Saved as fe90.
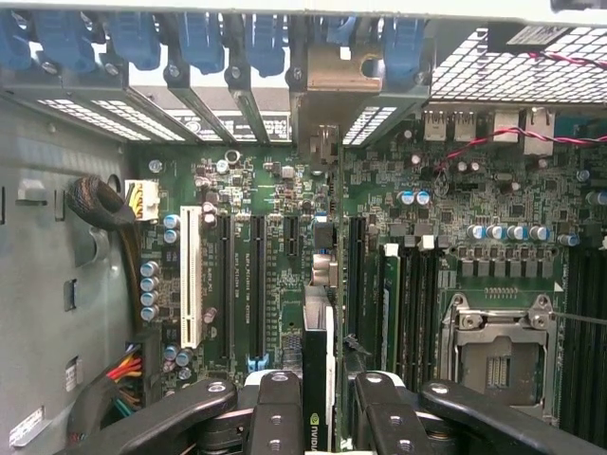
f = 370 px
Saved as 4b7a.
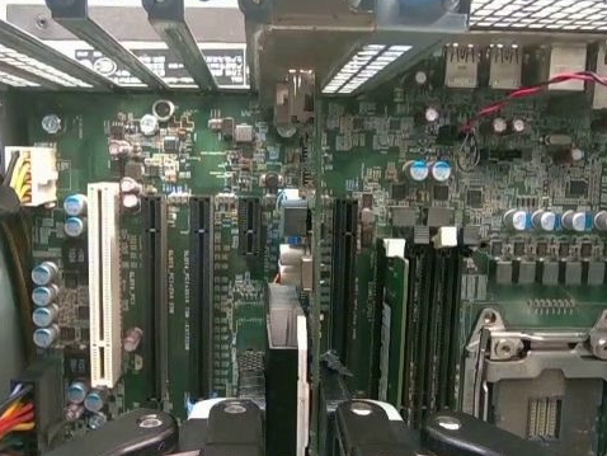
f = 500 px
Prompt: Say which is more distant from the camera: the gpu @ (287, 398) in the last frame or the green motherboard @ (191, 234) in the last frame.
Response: the green motherboard

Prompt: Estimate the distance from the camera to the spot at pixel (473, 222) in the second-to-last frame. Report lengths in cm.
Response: around 23.7 cm

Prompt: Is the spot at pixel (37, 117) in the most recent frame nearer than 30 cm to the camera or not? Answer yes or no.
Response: yes

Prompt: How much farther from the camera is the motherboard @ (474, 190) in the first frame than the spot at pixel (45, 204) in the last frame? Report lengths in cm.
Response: 3.2 cm

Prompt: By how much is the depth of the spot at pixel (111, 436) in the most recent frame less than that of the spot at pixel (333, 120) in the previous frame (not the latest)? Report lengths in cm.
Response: 6.3 cm

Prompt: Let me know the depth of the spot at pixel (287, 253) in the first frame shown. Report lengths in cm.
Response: around 23.0 cm

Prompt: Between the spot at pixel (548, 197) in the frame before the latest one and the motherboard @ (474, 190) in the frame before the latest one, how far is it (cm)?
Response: around 4.9 cm

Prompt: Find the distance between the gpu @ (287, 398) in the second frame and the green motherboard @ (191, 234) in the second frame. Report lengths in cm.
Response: around 10.9 cm

